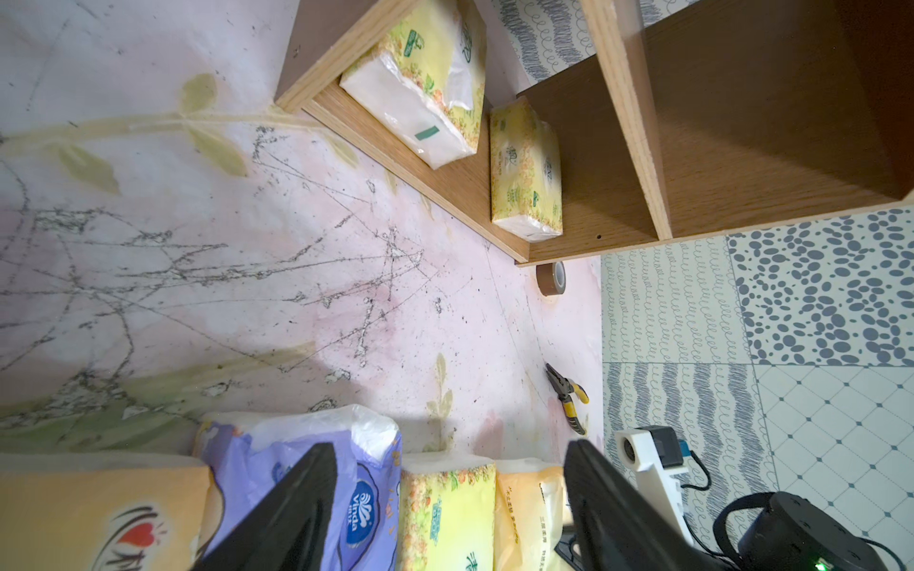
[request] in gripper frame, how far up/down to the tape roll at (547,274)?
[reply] Down: 120 mm.
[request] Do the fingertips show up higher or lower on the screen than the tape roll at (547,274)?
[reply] Lower.
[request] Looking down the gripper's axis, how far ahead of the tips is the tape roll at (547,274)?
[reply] 359 mm.
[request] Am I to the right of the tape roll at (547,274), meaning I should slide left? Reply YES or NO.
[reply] NO.
